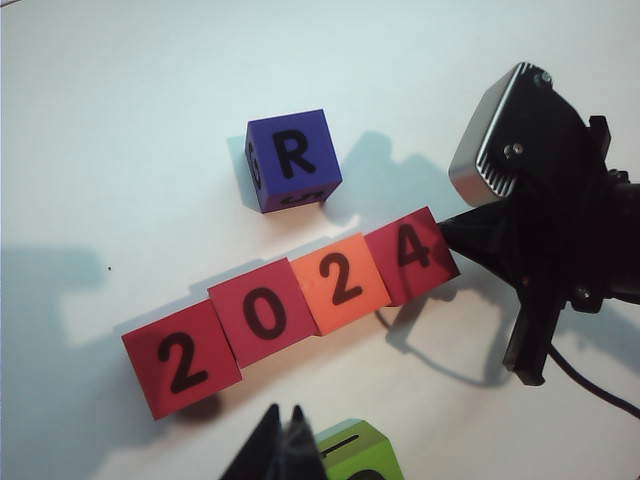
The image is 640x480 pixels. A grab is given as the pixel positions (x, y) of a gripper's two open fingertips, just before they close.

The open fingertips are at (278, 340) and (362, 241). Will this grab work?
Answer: No

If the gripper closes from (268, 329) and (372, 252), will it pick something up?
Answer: No

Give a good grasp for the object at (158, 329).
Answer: [[290, 245], [331, 344]]

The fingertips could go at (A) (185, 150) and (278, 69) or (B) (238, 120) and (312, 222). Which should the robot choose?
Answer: B

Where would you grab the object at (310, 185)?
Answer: [[257, 116], [322, 217]]

